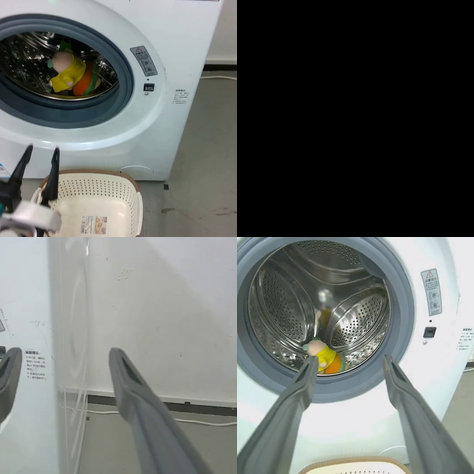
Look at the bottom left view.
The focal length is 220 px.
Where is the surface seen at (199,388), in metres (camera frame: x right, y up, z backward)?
(0.297, -0.123, -0.942)

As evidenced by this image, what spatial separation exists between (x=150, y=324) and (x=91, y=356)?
255mm

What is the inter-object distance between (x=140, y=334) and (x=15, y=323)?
2.023 ft

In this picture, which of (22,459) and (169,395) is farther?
(169,395)

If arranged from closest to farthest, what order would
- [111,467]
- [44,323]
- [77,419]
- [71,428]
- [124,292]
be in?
[44,323] → [71,428] → [77,419] → [111,467] → [124,292]

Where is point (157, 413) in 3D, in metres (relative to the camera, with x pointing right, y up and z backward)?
(0.013, -0.020, -0.082)

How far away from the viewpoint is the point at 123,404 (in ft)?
0.311

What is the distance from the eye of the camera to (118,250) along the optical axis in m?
0.732

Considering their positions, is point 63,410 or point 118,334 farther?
point 118,334

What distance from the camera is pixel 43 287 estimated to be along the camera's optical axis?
25.9 centimetres

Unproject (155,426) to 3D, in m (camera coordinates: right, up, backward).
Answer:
(0.011, -0.023, -0.078)

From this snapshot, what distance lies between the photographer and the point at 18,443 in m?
0.369

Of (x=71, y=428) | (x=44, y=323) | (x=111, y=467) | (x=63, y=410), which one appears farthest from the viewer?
(x=111, y=467)

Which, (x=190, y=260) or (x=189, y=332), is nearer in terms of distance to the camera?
(x=190, y=260)

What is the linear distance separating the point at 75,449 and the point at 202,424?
54.6cm

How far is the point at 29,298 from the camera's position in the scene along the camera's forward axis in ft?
0.867

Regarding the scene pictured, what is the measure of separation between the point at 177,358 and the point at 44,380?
660 mm

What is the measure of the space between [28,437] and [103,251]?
629 mm

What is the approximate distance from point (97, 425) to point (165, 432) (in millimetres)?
836

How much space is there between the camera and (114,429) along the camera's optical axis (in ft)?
2.833

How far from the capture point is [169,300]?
807mm

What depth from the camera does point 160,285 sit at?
0.786 meters

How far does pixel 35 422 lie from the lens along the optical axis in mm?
347
